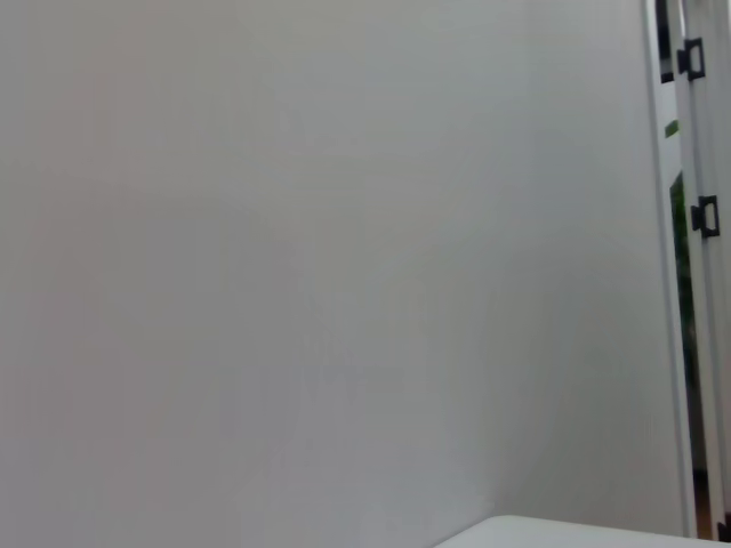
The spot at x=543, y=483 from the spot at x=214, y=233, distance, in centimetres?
Approx. 60.2 centimetres

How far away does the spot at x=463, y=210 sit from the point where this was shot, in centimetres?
Approx. 77.6 centimetres

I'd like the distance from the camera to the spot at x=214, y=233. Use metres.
Approx. 0.499 metres

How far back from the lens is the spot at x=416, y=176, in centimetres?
Approx. 70.7 centimetres

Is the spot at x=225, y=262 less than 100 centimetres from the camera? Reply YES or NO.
YES

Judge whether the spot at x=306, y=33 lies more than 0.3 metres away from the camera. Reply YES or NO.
YES

